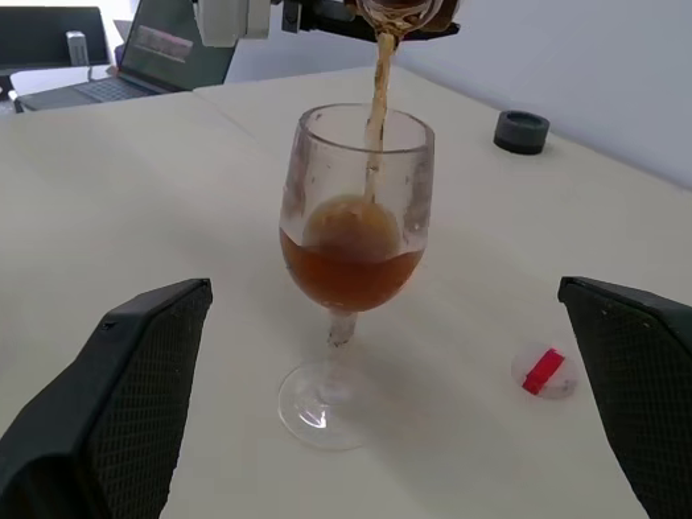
<question>How far off is the drink located at (x=380, y=89) from whoever took this picture? Measure in cm.</question>
<answer>25</answer>
<question>Which has the larger distance to the camera, the spot at pixel (x=679, y=196) or the spot at pixel (x=447, y=3)?</question>
<answer>spot at pixel (x=679, y=196)</answer>
<question>What distance is the spot at pixel (x=308, y=448) from the camera at? Measure in cm.</question>
<answer>28</answer>
